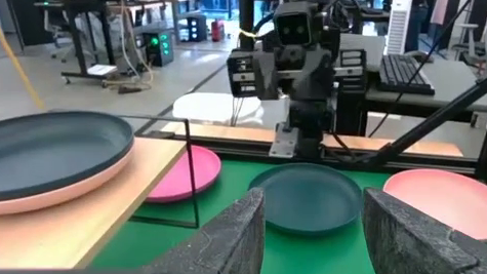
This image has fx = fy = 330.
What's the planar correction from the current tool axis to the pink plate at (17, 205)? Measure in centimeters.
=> You'd move 24.5 centimeters to the left and 9.0 centimeters down.
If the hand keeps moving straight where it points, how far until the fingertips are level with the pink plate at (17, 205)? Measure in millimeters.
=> Roughly 157 millimeters.
